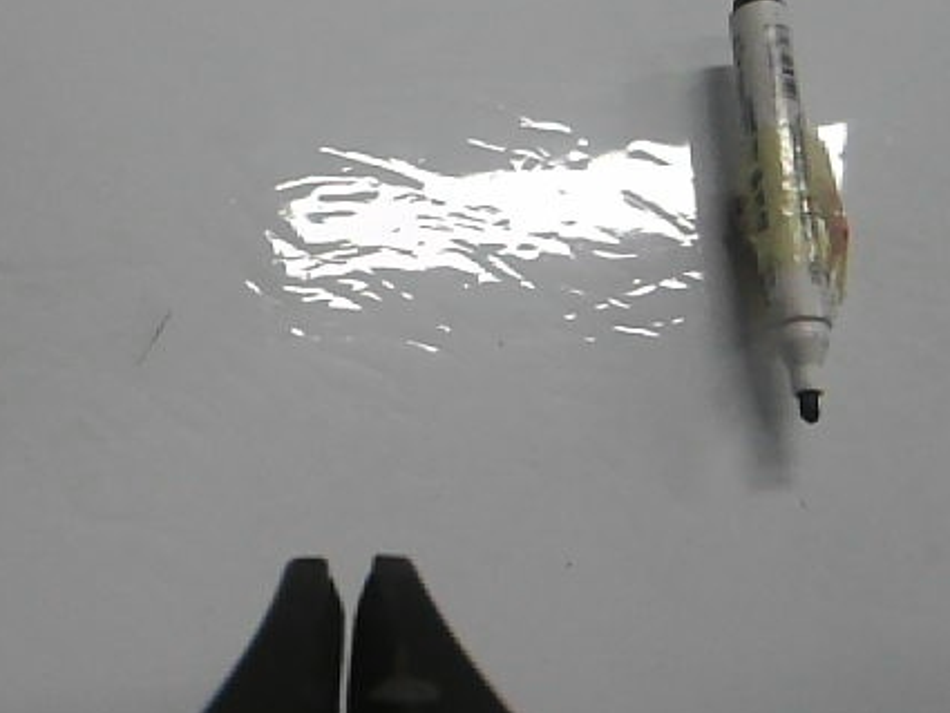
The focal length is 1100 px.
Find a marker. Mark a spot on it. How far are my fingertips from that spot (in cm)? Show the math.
Where the fingertips would meet: at (344, 637), depth: about 11.6 cm
Marker: at (790, 206), depth: about 29.3 cm
Ahead = object depth - fingertip depth = 29.3 - 11.6 = 17.7 cm
Right of the fingertips: about 11.7 cm
Down from the fingertips: about -6.4 cm
Distance = sqrt(ahead^2 + right^2 + down^2) = sqrt(17.7^2 + 11.7^2 + (-6.4)^2) = 22.2 cm
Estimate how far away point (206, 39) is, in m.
0.336
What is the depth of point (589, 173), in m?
0.324
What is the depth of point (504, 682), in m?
0.274
